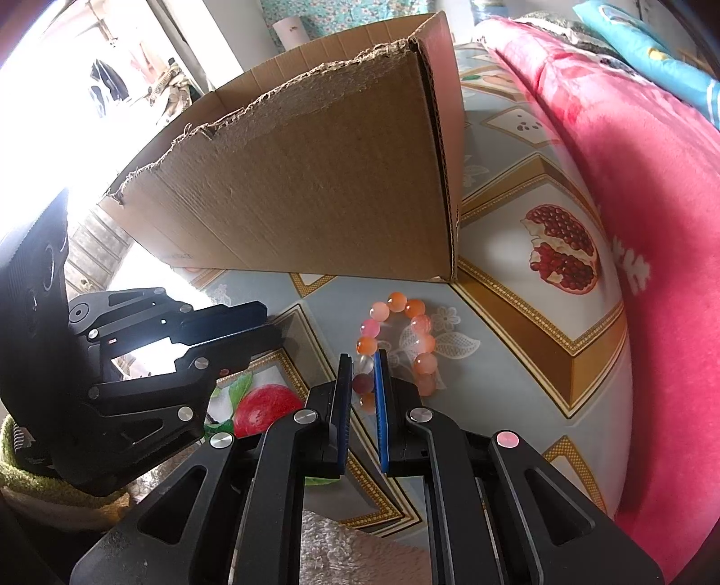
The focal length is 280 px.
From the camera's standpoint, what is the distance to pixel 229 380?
0.550ft

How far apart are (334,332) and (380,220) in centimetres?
7.5

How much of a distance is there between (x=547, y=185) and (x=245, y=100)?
0.341 m

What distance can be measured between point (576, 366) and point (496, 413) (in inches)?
1.81

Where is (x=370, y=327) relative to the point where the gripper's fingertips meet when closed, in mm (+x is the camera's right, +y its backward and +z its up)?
(0, -12, 19)

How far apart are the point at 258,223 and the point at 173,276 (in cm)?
23.4

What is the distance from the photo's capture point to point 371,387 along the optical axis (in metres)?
0.130

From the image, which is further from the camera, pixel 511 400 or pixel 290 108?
pixel 511 400

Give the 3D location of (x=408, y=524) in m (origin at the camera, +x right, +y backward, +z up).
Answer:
(0.019, -0.091, -0.104)

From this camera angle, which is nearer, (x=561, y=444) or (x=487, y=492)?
(x=487, y=492)

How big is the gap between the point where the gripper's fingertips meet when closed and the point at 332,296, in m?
0.062

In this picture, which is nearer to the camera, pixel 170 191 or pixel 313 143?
pixel 313 143

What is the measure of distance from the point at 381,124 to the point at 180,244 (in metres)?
0.196

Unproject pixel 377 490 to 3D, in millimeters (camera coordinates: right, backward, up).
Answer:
(5, -105, -92)

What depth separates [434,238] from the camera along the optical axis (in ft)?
0.386

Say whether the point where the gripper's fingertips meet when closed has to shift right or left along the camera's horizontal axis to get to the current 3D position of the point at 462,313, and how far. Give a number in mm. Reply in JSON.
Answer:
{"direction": "right", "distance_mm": 48}

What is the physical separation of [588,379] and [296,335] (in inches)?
6.63

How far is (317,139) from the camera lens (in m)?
0.082

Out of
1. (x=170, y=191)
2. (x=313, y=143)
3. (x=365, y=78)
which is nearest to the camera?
(x=365, y=78)

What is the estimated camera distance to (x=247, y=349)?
5.96 inches

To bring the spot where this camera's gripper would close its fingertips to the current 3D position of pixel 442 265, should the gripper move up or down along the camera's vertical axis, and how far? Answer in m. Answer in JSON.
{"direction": "up", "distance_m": 0.051}

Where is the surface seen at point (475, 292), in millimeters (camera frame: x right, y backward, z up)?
(58, -139, 1)

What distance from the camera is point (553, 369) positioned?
105 millimetres

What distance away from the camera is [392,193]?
10.0 centimetres

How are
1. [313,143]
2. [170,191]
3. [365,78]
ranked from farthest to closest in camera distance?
1. [170,191]
2. [313,143]
3. [365,78]

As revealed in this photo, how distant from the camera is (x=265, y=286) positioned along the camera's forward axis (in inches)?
7.93

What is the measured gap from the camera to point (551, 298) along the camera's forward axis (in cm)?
12.1
